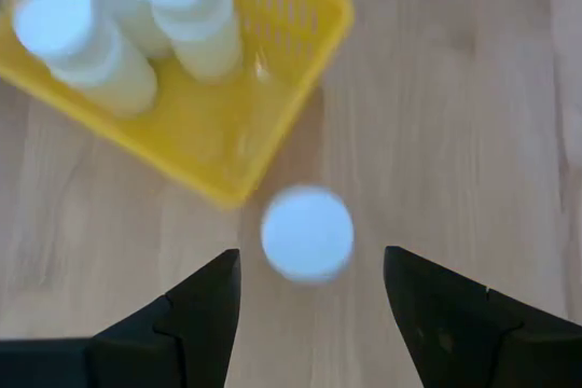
Question: Is the yellow basket seen at column 211, row 133 less than 0.07 m from where the fingers end?
Answer: No

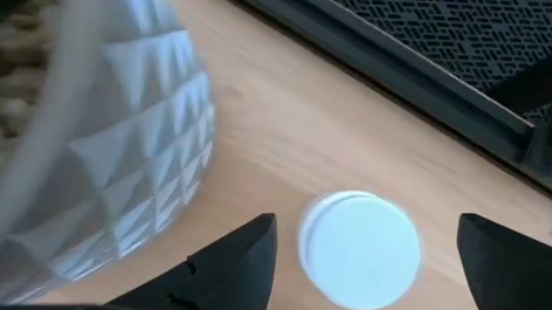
Question: Is the plant pot seen at column 95, row 188 less than 0.2 m from where the fingers end?
Answer: Yes

